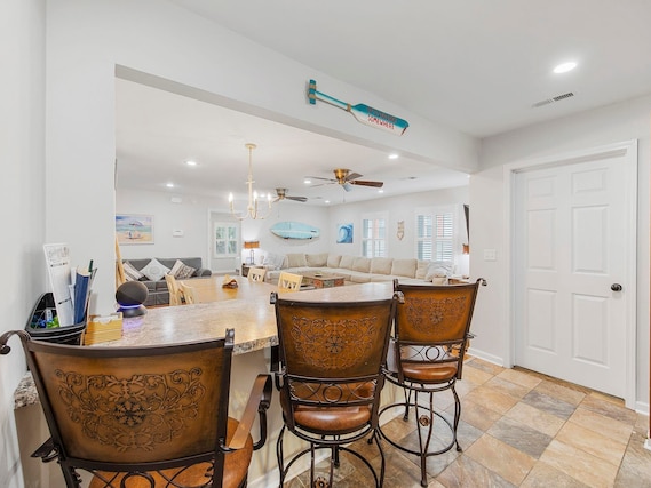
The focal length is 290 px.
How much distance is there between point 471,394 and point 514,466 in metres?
0.80

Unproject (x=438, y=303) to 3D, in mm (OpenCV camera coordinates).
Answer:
(545, 287, 1418)

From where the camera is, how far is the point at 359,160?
412 cm

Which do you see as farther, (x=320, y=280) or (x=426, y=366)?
(x=320, y=280)

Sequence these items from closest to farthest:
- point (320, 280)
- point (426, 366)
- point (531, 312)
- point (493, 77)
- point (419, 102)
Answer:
1. point (426, 366)
2. point (493, 77)
3. point (419, 102)
4. point (531, 312)
5. point (320, 280)

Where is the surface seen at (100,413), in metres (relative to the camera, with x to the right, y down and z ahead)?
(-0.51, 0.38, 0.64)

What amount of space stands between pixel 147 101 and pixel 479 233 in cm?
349

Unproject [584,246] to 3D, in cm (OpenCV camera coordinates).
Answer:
(235, 2, 270)

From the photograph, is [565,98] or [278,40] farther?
[565,98]

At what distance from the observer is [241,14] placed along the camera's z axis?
144cm

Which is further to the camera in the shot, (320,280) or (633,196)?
(320,280)

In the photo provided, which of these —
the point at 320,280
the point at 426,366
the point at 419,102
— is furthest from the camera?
the point at 320,280

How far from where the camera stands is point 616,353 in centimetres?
253

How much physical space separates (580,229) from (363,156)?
2401mm

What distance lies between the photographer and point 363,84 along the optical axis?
2.09 metres

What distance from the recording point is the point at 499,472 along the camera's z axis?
168cm

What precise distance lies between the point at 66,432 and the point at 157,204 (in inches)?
276

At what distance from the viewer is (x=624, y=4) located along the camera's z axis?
1.42 meters

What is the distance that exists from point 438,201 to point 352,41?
17.7 ft

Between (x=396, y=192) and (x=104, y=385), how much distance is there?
6853 mm

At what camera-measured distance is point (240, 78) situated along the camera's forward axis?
1.57 meters

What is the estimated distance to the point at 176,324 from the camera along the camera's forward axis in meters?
1.34

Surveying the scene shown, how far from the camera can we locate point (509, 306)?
3.04 meters
